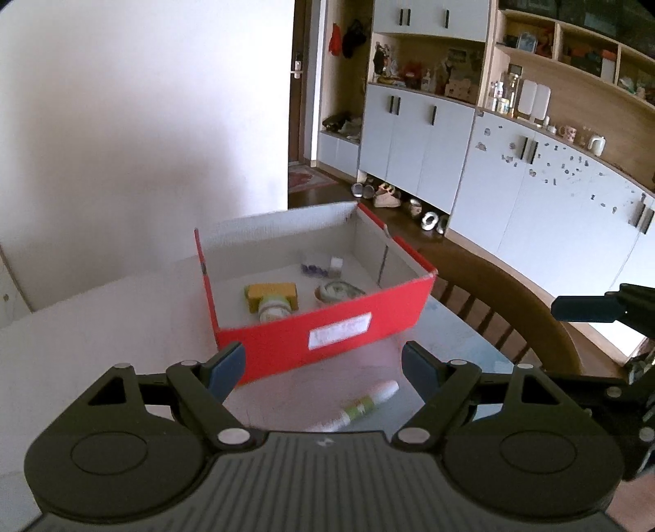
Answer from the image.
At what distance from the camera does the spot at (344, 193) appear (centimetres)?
260.7
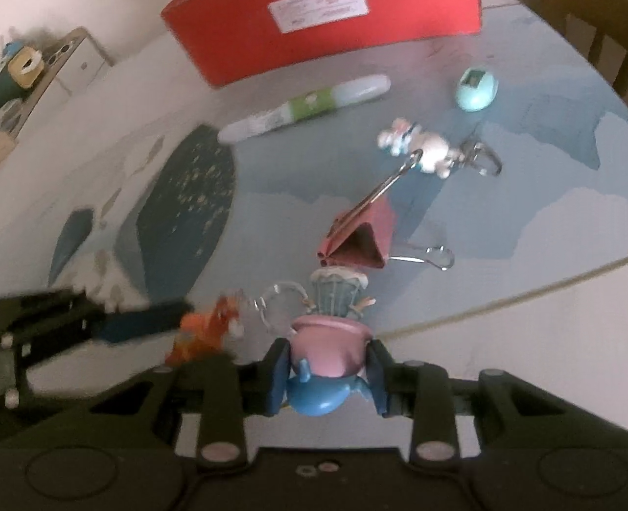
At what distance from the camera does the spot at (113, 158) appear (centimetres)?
36.8
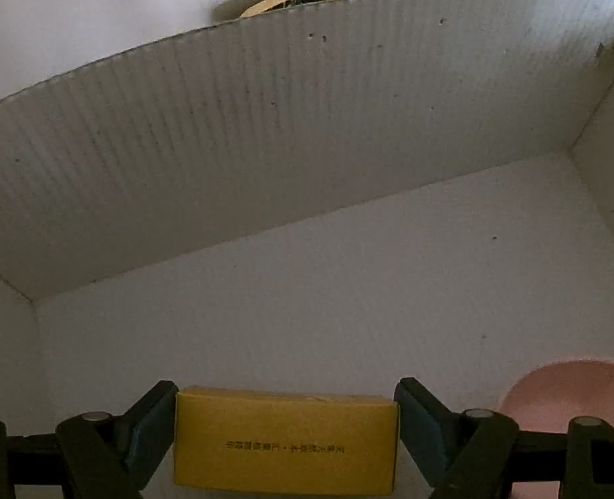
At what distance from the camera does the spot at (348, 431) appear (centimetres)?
13.4
